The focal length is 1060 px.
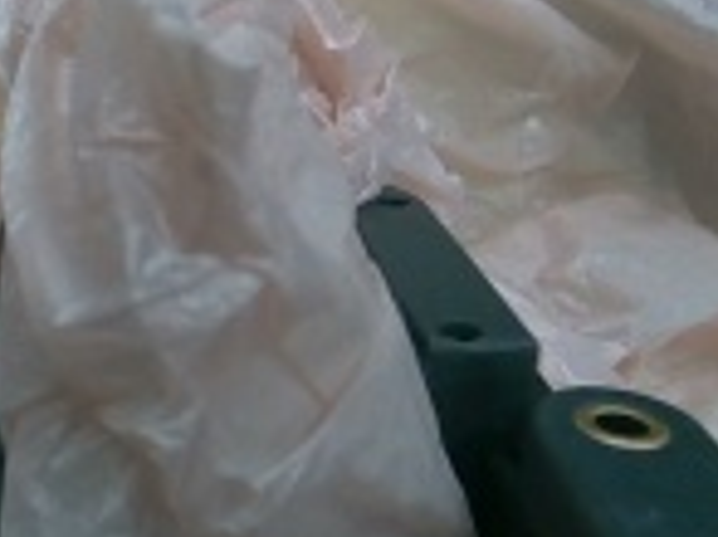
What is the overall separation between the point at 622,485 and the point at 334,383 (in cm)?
2.0

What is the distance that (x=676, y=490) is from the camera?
75mm

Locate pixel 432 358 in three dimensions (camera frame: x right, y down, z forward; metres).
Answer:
(0.005, 0.007, 0.085)

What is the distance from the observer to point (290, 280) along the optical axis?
0.082 meters

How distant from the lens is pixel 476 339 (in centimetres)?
8.6

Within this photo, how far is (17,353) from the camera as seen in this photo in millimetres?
79

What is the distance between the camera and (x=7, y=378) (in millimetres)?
78

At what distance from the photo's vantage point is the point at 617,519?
0.072 metres

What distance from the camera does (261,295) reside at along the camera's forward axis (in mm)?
81

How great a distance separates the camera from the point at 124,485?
0.075 meters

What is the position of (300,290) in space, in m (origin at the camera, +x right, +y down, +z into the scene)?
(-0.005, 0.002, 0.082)

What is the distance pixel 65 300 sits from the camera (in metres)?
0.080

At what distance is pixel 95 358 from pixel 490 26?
121mm

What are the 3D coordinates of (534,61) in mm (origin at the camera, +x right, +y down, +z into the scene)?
(28, -35, 186)
